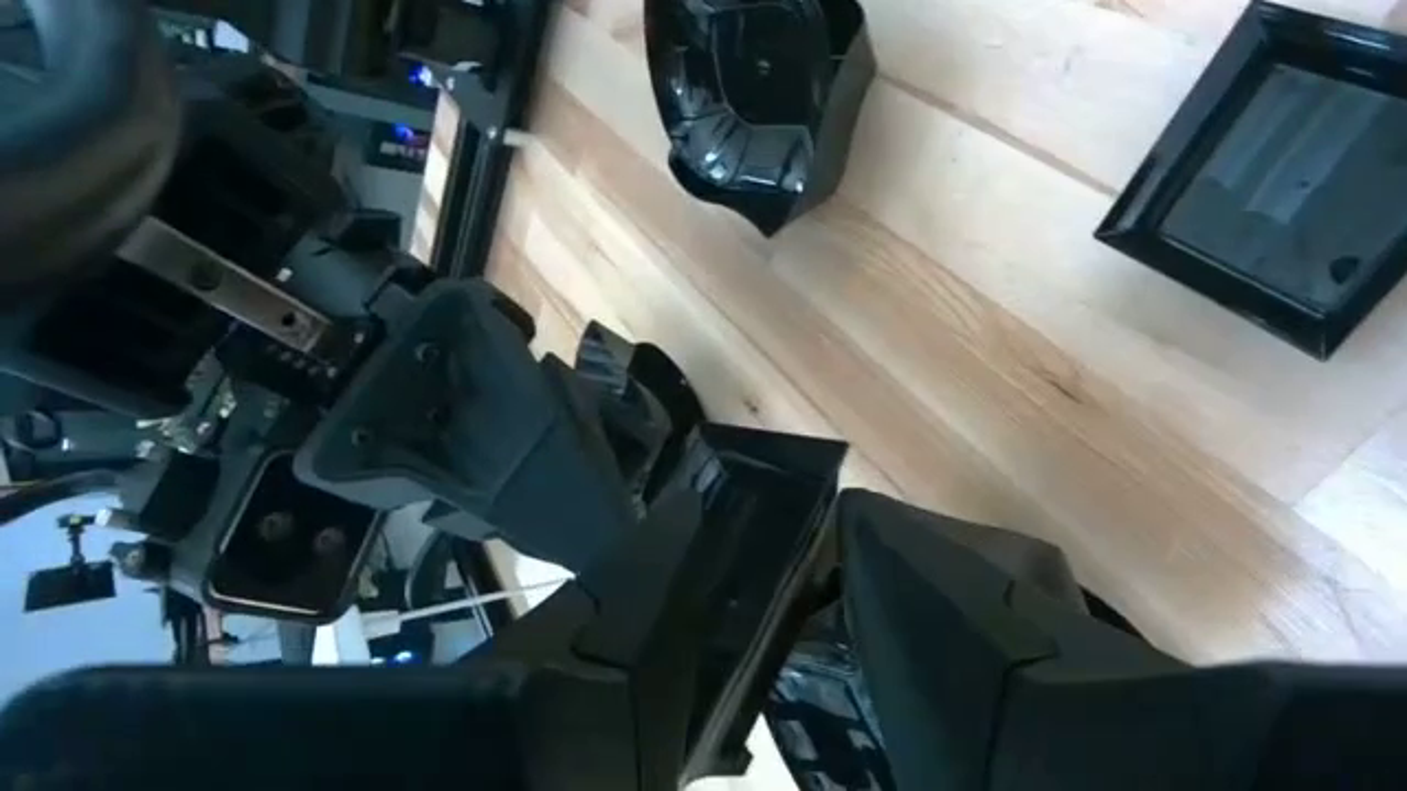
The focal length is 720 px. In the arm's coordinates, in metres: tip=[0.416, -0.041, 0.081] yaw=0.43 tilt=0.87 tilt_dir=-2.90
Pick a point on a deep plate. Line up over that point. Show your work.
Deep plate: pixel (1258, 216)
Spot straight below the gripper: (1135, 401)
Offset right in the picture ~ 0.022 m
Offset up in the picture ~ 0.051 m
Picture right, in the arm's axes = (cos(yaw), sin(yaw)) = (cos(0.43), sin(0.43)) = (0.909, 0.417)
Picture up, in the arm's axes = (-sin(yaw), cos(yaw)) = (-0.417, 0.909)
Move = offset right * picture right + offset up * picture up = 0.022 * (0.909, 0.417) + 0.051 * (-0.417, 0.909) = (-0.001, 0.056) m
Goal = tip + move = (0.416, -0.041) + (-0.001, 0.056) = (0.415, 0.015) m
Distance to move = sqrt((-0.001)**2 + 0.056**2) = 0.056 m
Lined up before the move (within 0.02 m)? 0.056 >= 0.02, so no
